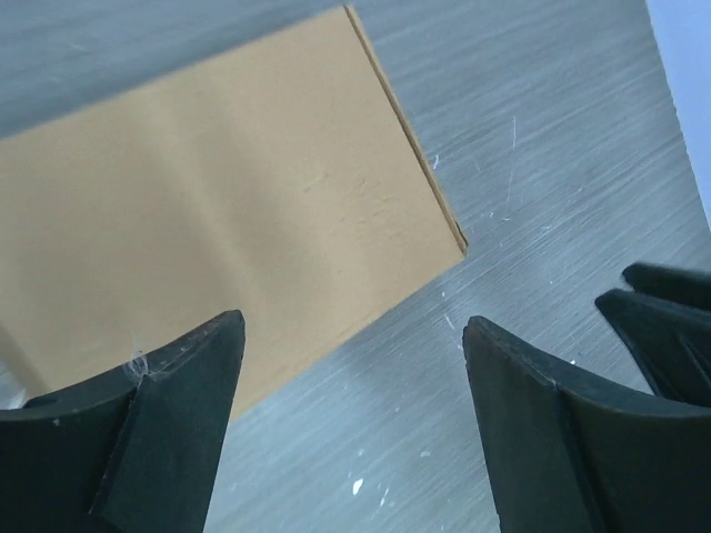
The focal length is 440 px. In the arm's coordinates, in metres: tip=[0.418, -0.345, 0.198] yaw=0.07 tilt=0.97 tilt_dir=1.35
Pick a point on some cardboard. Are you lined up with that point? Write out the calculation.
Cardboard: pixel (258, 182)
Going straight down, the gripper lands at: (276, 302)
Gap right in the image ≈ -0.012 m
Gap up in the image ≈ 0.068 m
Image right, in the arm's axes = (cos(yaw), sin(yaw)) = (cos(0.07), sin(0.07)) = (0.998, 0.070)
Image up, in the arm's axes = (-sin(yaw), cos(yaw)) = (-0.070, 0.998)
Move = gap right × image right + gap up × image up = -0.012 × (0.998, 0.070) + 0.068 × (-0.070, 0.998) = (-0.017, 0.067) m
Target = tip + move = (0.418, -0.345) + (-0.017, 0.067) = (0.401, -0.278) m
Length of the move = √((-0.017)² + 0.067²) = 0.069 m
Lined up (within 0.02 m)? 0.069 ≥ 0.02, so no
